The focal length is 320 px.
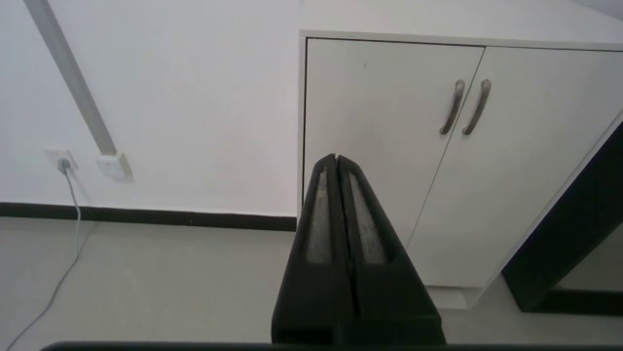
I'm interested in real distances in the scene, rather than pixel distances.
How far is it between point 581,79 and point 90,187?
1.069 metres

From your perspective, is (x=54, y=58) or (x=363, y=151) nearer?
(x=363, y=151)

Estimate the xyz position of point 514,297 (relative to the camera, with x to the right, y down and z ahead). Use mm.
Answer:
(533, 309, 823)

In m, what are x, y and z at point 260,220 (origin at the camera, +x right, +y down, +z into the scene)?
(-0.139, 0.122, 0.928)

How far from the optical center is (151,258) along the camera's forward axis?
0.879 meters

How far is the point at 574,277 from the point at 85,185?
3.998 ft

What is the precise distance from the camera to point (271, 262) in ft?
2.873

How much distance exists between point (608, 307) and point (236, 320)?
3.019 ft

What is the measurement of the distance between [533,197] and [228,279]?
702 mm

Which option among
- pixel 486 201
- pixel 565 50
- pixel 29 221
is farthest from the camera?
pixel 29 221

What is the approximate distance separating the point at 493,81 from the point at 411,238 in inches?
12.50

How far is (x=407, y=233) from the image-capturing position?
0.601 meters

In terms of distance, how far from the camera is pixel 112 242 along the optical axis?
0.913 meters

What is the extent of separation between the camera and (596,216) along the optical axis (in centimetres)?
60.3

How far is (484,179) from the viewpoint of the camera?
20.00 inches

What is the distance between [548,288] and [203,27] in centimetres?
90.8

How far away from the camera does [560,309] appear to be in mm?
799

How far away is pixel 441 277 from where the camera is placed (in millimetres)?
704

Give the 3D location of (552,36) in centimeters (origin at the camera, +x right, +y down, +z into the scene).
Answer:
(29.0, -16.8, 37.9)

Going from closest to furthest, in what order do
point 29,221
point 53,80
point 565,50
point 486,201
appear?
point 565,50 < point 486,201 < point 53,80 < point 29,221

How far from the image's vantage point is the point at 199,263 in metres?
0.871

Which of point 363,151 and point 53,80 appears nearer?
point 363,151
